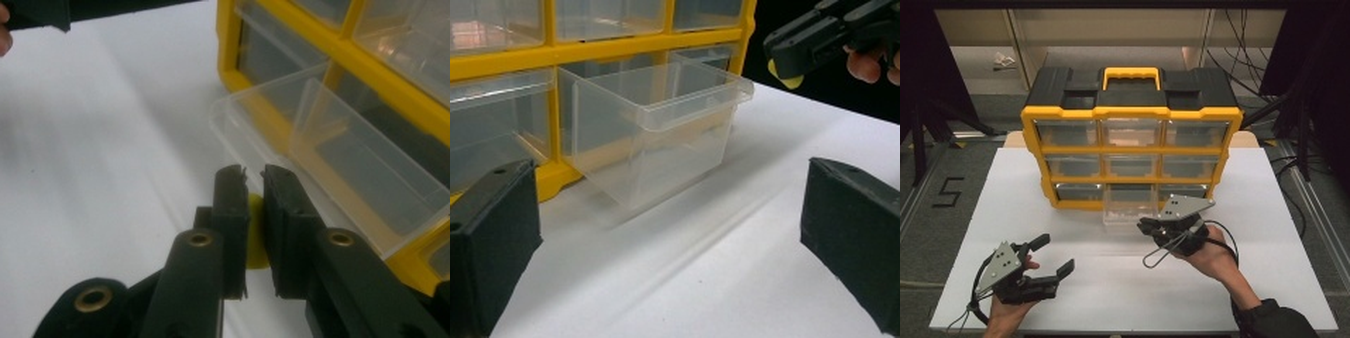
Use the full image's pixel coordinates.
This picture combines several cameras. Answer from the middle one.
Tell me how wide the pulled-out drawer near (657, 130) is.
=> 0.134 meters
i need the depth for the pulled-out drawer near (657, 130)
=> 0.211 meters
